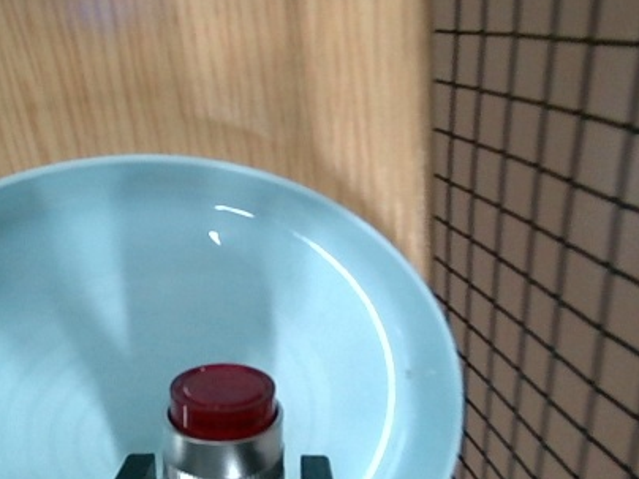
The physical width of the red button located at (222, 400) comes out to 2cm.
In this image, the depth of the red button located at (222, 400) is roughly 13cm.
